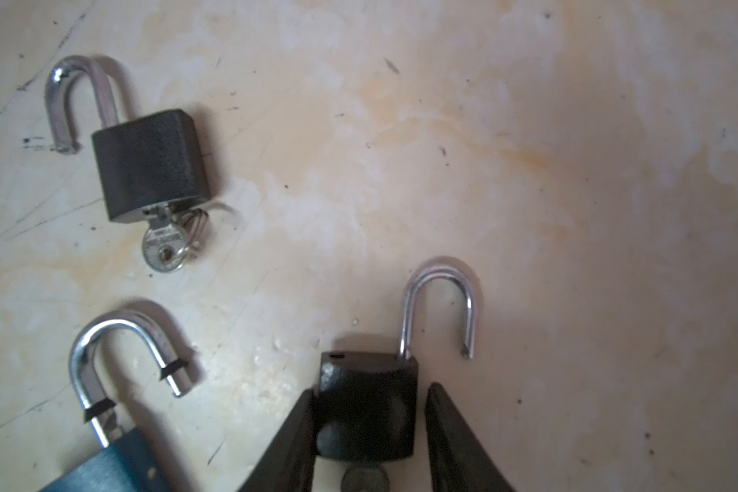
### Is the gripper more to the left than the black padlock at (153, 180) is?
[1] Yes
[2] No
[2] No

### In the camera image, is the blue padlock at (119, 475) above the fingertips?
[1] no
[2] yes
[1] no

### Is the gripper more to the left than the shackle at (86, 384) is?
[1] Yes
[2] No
[2] No

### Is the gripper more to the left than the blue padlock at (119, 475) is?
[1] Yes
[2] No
[2] No

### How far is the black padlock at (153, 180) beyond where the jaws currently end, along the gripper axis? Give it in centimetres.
2.8 centimetres

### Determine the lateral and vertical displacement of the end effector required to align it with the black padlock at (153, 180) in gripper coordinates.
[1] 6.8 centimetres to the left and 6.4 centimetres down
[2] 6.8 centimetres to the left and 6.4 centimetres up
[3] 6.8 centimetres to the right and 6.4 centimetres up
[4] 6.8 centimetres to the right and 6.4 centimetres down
[2] 6.8 centimetres to the left and 6.4 centimetres up

